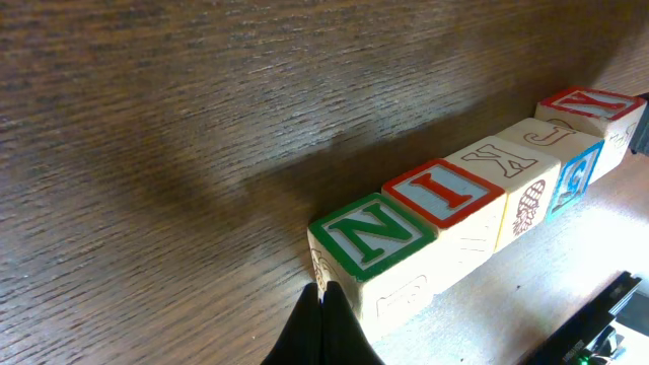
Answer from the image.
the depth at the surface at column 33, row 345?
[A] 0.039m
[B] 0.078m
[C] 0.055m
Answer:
[B]
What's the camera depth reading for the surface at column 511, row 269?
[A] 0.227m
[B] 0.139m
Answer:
[A]
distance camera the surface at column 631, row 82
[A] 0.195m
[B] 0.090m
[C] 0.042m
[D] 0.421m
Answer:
[A]
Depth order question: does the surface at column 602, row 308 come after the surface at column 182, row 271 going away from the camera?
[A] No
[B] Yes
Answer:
[B]
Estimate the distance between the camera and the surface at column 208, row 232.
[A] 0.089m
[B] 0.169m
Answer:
[A]
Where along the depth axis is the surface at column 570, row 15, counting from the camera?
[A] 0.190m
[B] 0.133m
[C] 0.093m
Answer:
[B]
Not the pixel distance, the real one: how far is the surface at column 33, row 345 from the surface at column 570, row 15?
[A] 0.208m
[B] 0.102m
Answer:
[A]
